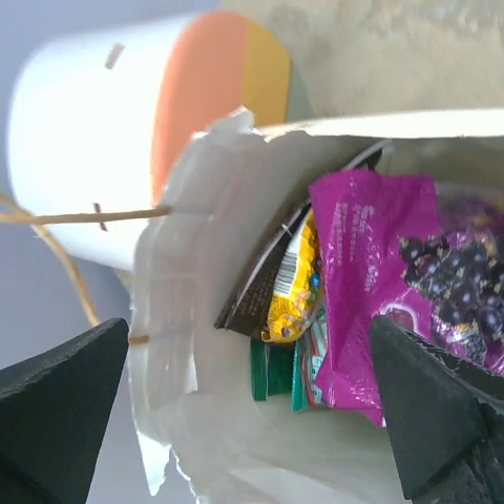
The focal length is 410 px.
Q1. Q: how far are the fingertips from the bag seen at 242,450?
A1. 13.6 cm.

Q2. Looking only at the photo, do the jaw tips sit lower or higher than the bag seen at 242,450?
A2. Higher.

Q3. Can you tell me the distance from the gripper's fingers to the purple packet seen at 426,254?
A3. 13.0 cm.

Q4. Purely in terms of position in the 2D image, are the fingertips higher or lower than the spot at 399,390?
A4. Higher.

